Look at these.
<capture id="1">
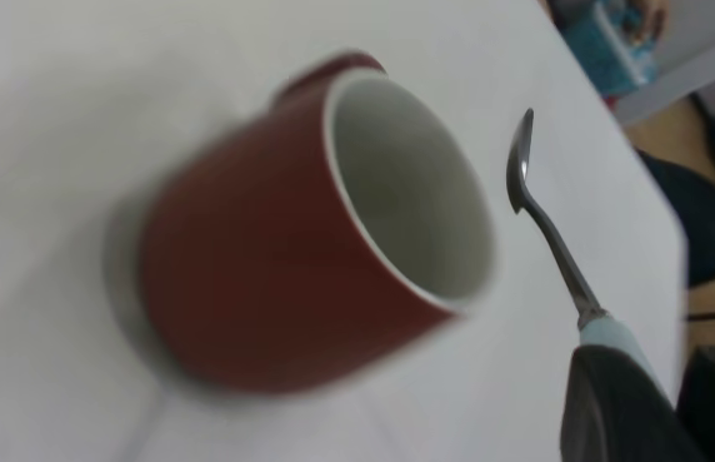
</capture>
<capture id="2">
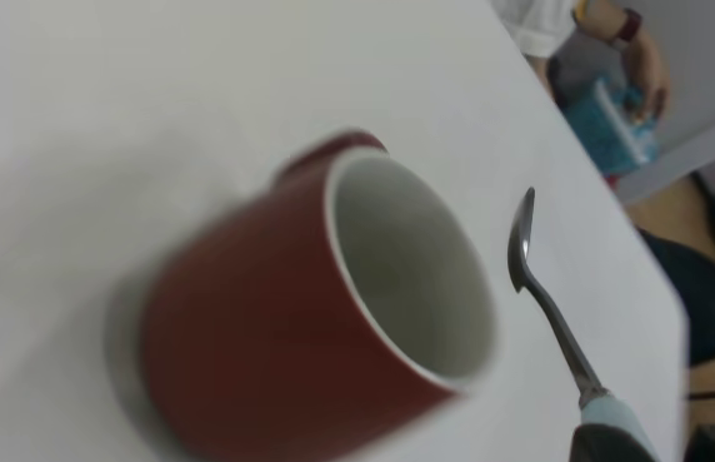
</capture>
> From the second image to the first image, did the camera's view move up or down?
Down
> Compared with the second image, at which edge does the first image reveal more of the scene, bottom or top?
Bottom
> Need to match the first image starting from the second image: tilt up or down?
Down
